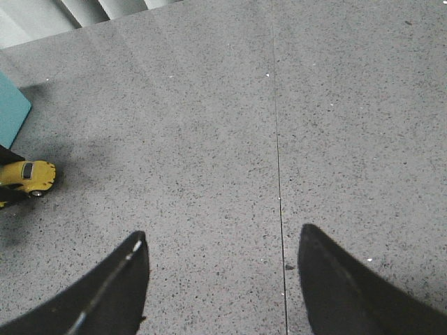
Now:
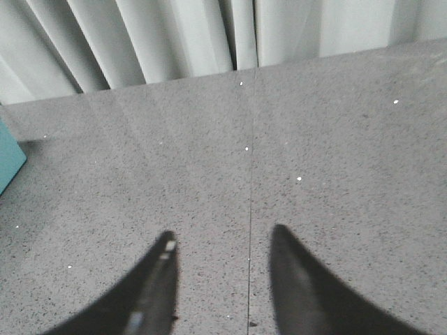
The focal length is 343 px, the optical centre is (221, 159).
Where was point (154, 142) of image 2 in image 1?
[163, 76]
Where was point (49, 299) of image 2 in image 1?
[74, 250]
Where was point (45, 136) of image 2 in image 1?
[47, 79]
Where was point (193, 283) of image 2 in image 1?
[220, 227]
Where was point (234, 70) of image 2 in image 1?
out of view
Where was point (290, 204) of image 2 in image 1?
[323, 135]
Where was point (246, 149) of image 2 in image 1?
[268, 75]
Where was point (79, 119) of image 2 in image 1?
[81, 57]
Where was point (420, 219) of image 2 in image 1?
out of view
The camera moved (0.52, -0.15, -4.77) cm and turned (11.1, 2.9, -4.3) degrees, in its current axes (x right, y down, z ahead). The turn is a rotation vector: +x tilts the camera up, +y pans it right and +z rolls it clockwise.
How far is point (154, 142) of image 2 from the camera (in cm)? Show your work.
In image 1: (163, 76)
Lens distortion: small
With the camera's turn undone = (163, 76) rotated by (-11.1, -2.9, 4.3) degrees = (151, 139)
Parallax in x = 151 - 154 = -3 px, too small to triangulate
Depth by eye: about 57.7 cm
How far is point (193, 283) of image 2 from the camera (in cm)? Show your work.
In image 1: (220, 227)
Lens distortion: small
With the camera's turn undone = (220, 227) rotated by (-11.1, -2.9, 4.3) degrees = (194, 299)
Parallax in y = 299 - 283 = 16 px
Pixels from centre = 299 - 159 = 140 px
Depth = (focal length * move down - pixels from centre * move ahead) / parallax = (343 * (-0.15) - 140 * (-4.77)) / 16 = (-51.45 - (-667.8)) / 16 = 616.35 / 16 = 38.5 cm
